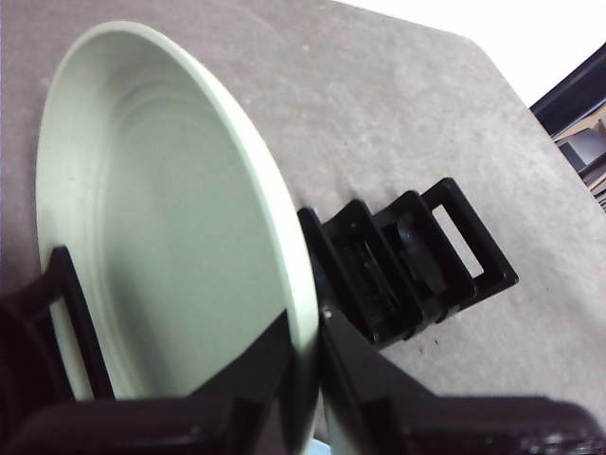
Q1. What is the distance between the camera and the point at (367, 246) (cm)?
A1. Estimated at 34.3 centimetres.

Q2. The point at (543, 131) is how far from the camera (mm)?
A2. Roughly 897 millimetres from the viewpoint.

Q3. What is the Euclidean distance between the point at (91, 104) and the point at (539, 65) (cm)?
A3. 139.7 centimetres

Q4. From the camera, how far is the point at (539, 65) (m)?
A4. Its depth is about 1.273 metres.

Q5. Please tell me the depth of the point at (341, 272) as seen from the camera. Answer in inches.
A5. Somewhere near 11.4 inches.

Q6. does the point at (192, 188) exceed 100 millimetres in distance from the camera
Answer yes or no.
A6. Yes

